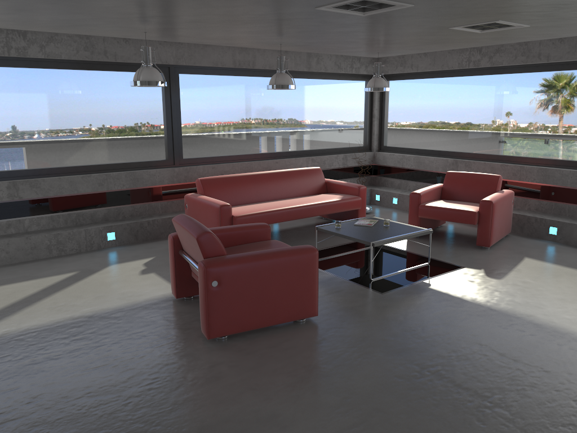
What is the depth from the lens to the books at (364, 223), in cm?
628.6
